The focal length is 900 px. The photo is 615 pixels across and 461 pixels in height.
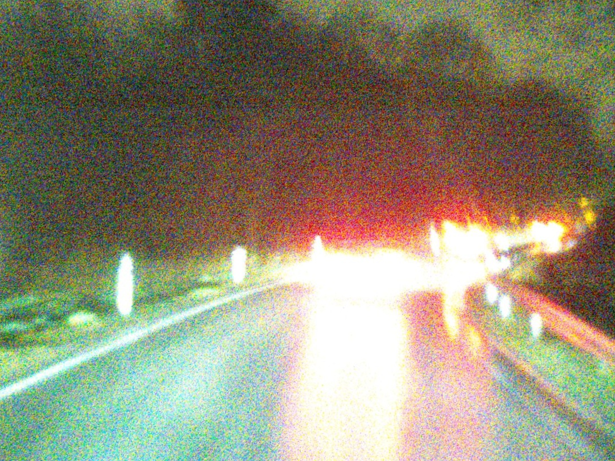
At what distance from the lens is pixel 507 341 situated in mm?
13921

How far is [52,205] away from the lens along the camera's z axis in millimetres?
34835

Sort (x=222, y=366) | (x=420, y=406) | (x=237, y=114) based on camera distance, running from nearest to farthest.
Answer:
(x=420, y=406)
(x=222, y=366)
(x=237, y=114)

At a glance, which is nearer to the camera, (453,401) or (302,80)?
(453,401)

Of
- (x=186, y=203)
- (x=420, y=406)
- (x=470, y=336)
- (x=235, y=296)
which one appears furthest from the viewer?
(x=186, y=203)

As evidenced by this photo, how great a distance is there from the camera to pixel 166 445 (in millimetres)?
6695

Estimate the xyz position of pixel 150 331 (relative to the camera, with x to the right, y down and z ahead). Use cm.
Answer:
(-256, 156, 1460)

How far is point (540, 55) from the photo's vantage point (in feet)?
117

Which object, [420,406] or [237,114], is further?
[237,114]

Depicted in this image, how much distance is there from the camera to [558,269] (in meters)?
41.3

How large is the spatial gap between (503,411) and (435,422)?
1.00 meters

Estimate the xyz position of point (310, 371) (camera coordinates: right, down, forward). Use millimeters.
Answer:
(32, 1578, 10546)

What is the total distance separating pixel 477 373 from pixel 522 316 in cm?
756

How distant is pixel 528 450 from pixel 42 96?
36136 millimetres

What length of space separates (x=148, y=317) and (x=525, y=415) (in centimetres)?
947

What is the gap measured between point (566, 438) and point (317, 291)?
1218 centimetres

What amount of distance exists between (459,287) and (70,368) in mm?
35167

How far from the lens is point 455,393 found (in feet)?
30.7

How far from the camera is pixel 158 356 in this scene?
1178 cm

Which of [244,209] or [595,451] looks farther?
[244,209]

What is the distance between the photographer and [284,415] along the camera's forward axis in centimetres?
800

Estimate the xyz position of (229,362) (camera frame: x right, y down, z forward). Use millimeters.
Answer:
(-984, 1581, 11271)

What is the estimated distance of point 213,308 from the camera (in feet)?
64.1
